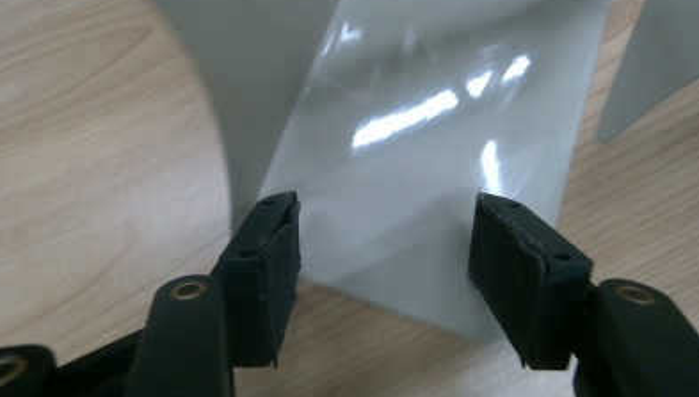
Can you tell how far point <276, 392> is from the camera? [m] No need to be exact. Roughly 0.10m.
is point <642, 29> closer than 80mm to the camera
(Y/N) N
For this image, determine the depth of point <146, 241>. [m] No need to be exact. Point <146, 241> sits about 0.11m away.
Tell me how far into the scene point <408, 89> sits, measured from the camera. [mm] Approximately 106mm.
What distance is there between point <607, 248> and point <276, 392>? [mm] About 101mm apart.
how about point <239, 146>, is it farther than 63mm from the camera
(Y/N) Y
